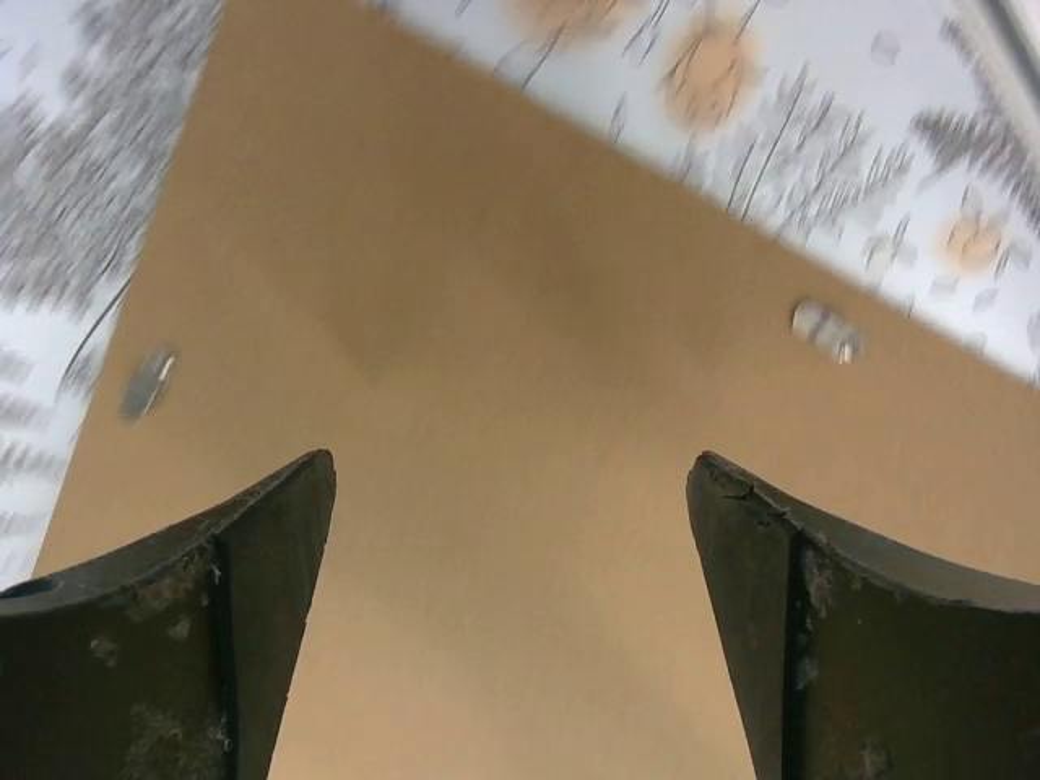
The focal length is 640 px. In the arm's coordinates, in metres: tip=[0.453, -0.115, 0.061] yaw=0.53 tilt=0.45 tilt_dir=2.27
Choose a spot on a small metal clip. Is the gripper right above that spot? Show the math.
Small metal clip: at (150, 381)
Spot straight below the gripper: (520, 391)
Error right in the image ≈ -0.113 m
Error up in the image ≈ 0.000 m
Image right, in the arm's axes = (cos(yaw), sin(yaw)) = (cos(0.53), sin(0.53)) = (0.863, 0.506)
Image up, in the arm's axes = (-sin(yaw), cos(yaw)) = (-0.506, 0.863)
Move = error right · image right + error up · image up = -0.113 · (0.863, 0.506) + 0.000 · (-0.506, 0.863) = (-0.098, -0.057) m
Target = tip + move = (0.453, -0.115) + (-0.098, -0.057) = (0.355, -0.172) m
Length of the move = √((-0.098)² + (-0.057)²) = 0.113 m
Lined up (within 0.02 m)? 0.113 ≥ 0.02, so no
